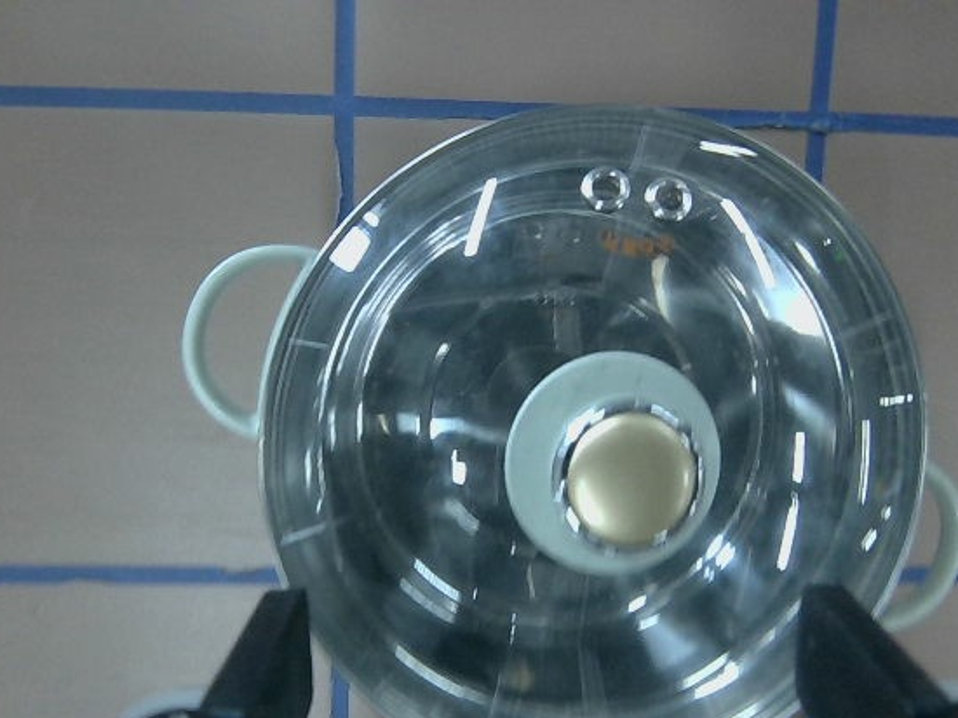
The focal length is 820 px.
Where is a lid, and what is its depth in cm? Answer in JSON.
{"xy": [593, 384], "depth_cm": 24.9}
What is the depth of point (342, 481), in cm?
32.2
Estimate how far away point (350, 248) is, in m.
0.28
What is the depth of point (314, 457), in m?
0.30
